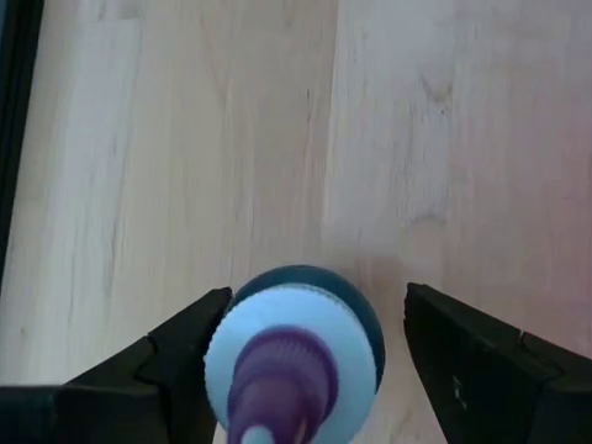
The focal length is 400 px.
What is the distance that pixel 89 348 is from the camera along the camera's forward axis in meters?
0.172

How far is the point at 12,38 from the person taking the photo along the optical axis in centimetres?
19.5

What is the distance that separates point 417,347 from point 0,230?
7.75 inches

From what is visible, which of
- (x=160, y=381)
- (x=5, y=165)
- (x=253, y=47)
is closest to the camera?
(x=160, y=381)

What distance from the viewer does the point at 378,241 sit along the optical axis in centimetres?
14.9

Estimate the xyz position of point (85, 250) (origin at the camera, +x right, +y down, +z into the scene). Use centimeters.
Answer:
(-9.6, 1.3, 17.8)

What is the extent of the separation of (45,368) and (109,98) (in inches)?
5.07

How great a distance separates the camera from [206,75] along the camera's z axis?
0.175 m

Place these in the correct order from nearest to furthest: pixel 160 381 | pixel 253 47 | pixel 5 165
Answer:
pixel 160 381
pixel 253 47
pixel 5 165

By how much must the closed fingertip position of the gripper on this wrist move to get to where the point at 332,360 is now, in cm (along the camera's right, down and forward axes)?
(0.1, 0.3, -4.2)

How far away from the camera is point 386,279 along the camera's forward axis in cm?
14.7

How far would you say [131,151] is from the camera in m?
0.179

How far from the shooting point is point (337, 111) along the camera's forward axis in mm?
159

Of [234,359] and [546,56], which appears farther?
[546,56]

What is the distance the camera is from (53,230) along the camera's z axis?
0.183 meters

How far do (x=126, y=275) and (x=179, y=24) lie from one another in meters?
0.117

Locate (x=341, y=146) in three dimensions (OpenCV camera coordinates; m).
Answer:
(0.017, -0.030, 0.157)

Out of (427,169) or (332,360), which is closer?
(332,360)

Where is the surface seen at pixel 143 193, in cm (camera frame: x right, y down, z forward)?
(-6.8, -1.3, 17.5)

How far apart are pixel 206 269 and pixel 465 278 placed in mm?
99

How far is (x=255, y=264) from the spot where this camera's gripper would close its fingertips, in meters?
0.053

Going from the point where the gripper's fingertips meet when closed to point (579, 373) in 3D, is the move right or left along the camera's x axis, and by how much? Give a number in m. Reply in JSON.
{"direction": "right", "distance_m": 0.037}

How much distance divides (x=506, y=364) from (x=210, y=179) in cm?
13.1

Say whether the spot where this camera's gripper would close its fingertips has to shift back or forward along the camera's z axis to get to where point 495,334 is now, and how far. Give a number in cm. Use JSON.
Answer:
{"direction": "back", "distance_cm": 3.5}

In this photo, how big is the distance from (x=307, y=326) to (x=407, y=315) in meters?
0.045

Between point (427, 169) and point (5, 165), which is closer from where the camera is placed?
point (427, 169)

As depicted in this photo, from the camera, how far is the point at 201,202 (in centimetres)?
16.8
